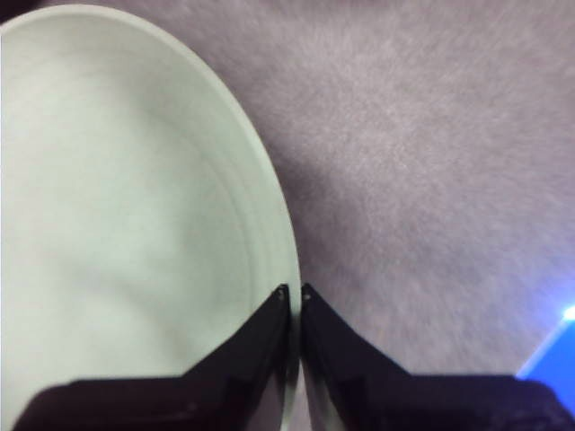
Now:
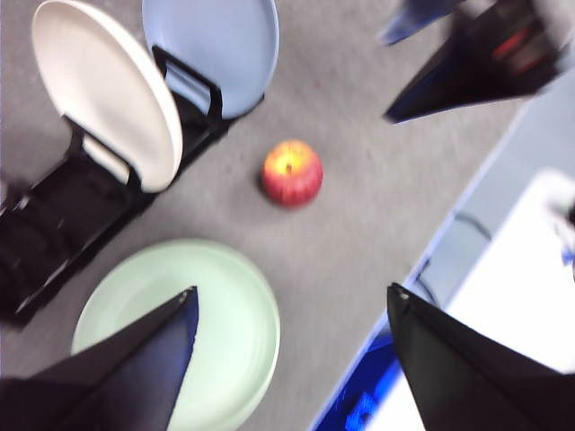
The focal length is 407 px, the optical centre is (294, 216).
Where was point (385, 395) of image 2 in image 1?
out of view
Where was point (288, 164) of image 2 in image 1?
out of view
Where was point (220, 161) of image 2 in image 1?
out of view
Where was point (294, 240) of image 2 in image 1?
[407, 60]
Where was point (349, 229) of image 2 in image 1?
[549, 38]
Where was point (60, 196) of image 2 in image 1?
out of view
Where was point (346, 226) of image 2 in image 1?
[543, 30]
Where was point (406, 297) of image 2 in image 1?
on the gripper
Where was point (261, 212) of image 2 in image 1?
out of view
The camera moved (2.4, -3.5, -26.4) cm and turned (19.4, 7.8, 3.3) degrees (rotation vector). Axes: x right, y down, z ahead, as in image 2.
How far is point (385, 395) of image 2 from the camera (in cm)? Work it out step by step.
Same point in image 1: out of view, so can't triangulate
Depth by eye ≈ 42.7 cm
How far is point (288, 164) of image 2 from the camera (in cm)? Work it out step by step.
Same point in image 1: out of view, so can't triangulate
Depth by eye ≈ 45.1 cm
